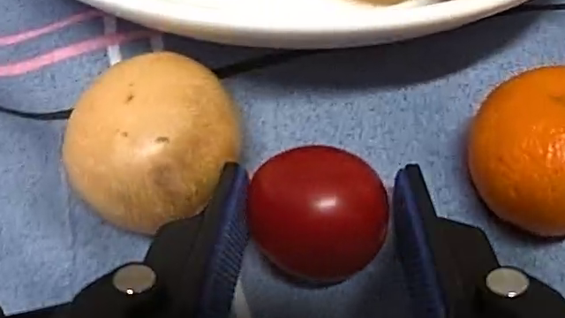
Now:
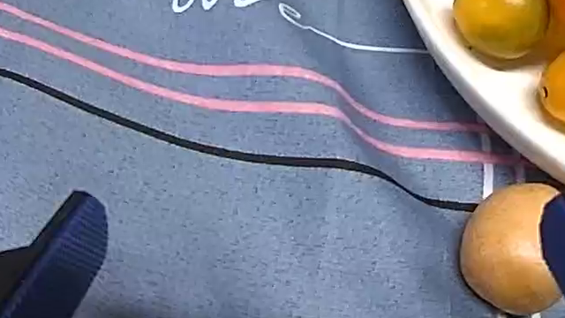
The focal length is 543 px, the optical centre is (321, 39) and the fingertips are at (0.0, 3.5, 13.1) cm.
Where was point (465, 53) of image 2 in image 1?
out of view
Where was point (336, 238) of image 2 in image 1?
out of view
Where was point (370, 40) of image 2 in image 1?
out of view
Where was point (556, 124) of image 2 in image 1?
out of view
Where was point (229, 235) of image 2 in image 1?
out of view
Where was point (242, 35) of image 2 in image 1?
out of view
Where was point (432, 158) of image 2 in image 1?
[47, 64]
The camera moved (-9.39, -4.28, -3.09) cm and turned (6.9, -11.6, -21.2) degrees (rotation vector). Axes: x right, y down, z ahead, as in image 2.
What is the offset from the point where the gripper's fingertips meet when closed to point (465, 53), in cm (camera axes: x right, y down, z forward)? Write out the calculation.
In image 1: out of view, so can't triangulate
Depth by eye: about 22.9 cm
Right of the camera = (x - centre x) * depth / focal length = (465 - 321) * 22.9 / 543 = 6.1 cm
Down from the camera = (y - centre y) * depth / focal length = (53 - 39) * 22.9 / 543 = 0.6 cm
From the fingertips = (right, down, depth) - fingertips = (6.1, 0.6, 22.9) - (0.0, 3.5, 13.1) = (6.1, -2.9, 9.8) cm
If I closed now, would that point be between the fingertips? no
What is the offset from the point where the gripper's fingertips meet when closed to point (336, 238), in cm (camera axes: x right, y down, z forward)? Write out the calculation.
In image 1: out of view, so can't triangulate
Depth by eye: about 16.5 cm
Right of the camera: about 0.5 cm
Down from the camera: about 6.3 cm
From the fingertips = (right, down, depth) - fingertips = (0.5, 6.3, 16.5) - (0.0, 3.5, 13.1) = (0.5, 2.8, 3.4) cm
If I closed now, would that point be between the fingertips? no
